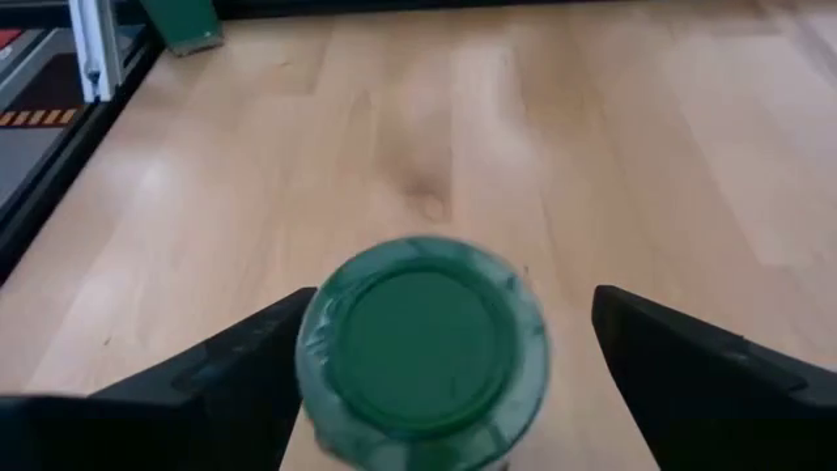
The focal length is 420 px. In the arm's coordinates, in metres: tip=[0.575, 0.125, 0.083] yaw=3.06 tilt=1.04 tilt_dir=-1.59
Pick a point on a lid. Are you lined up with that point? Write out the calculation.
Lid: pixel (419, 352)
Going straight down, the gripper lands at: (458, 304)
Gap right in the picture ≈ -0.008 m
Gap up in the picture ≈ -0.024 m
Picture right, in the arm's axes = (cos(yaw), sin(yaw)) = (cos(3.06), sin(3.06)) = (-0.997, 0.082)
Picture up, in the arm's axes = (-sin(yaw), cos(yaw)) = (-0.082, -0.997)
Move = gap right × picture right + gap up × picture up = -0.008 × (-0.997, 0.082) + (-0.024) × (-0.082, -0.997) = (0.010, 0.023) m
Goal = tip + move = (0.575, 0.125) + (0.010, 0.023) = (0.585, 0.148) m
Distance to move = √(0.010² + 0.023²) = 0.025 m
Lined up (within 0.02 m)? 0.025 ≥ 0.02, so no
